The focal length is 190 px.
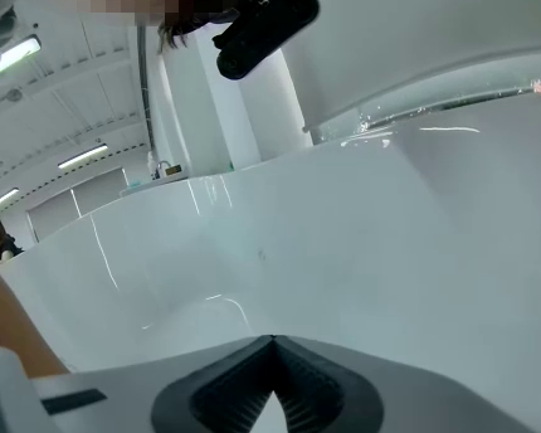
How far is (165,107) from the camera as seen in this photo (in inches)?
72.87

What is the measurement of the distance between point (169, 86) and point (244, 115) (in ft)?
6.80

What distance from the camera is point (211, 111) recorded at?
3.627 feet

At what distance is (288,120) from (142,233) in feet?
2.21

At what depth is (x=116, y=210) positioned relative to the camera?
0.64 meters

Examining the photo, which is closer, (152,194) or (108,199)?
(152,194)

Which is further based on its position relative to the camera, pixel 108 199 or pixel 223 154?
pixel 108 199

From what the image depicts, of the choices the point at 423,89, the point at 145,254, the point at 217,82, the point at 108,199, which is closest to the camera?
the point at 423,89

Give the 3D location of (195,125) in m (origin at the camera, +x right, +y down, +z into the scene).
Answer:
(-0.609, -0.754, 1.465)

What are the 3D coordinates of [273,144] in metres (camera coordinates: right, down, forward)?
(0.008, -0.207, 0.535)

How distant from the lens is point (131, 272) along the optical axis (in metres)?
0.66

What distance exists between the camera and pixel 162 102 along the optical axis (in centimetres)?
183.6

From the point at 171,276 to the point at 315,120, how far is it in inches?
30.88

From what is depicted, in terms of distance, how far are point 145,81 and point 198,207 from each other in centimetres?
302.2

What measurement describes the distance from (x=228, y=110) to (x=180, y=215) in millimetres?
436

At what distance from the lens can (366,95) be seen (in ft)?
1.25

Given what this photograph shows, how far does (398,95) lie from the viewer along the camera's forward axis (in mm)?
331

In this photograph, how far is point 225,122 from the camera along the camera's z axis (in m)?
0.61

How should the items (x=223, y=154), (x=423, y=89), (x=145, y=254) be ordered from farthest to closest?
1. (x=223, y=154)
2. (x=145, y=254)
3. (x=423, y=89)

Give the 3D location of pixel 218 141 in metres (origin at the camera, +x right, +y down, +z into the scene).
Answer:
(-0.336, -0.487, 1.196)

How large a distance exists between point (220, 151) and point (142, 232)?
73.9 cm

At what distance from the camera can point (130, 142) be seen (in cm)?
404.6
